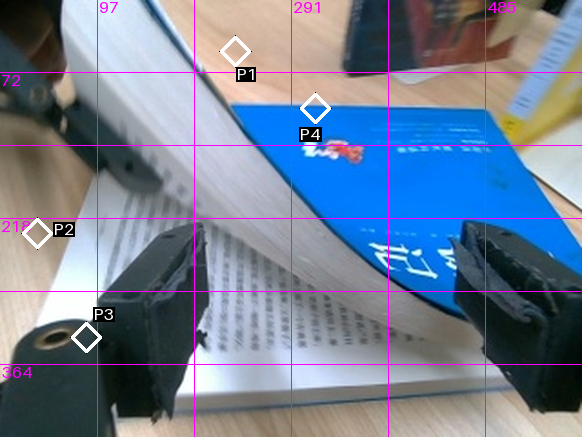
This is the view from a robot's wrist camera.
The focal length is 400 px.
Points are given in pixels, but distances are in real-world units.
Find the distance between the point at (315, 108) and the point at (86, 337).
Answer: The distance is about 209 mm.
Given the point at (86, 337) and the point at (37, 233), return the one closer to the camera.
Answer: The point at (86, 337) is closer to the camera.
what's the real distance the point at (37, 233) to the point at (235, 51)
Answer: Close to 219 mm.
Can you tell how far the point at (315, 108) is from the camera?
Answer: Its depth is about 246 mm.
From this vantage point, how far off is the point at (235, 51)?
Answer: Looks like 343 mm.
